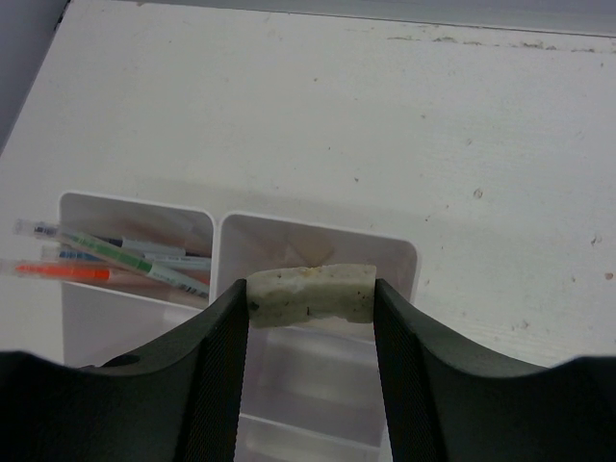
The camera sees the dirty white eraser @ 311,294 at a depth of 14.0 cm.
How much farther the spot at 399,40 is than the spot at 219,336 from the camera: 25.5 cm.
distance from the spot at 222,382 to the dirty white eraser @ 311,294 is roughly 5.1 cm
The spot at 371,63 and the spot at 520,136 sit about 14.7 cm from each other.
From the lens, the spot at 222,382 is about 9.7 cm away.
